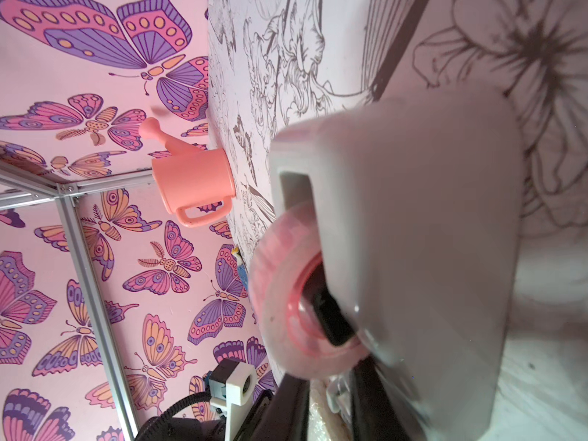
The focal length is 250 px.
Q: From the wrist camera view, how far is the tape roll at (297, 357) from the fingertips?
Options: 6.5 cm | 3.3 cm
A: 3.3 cm
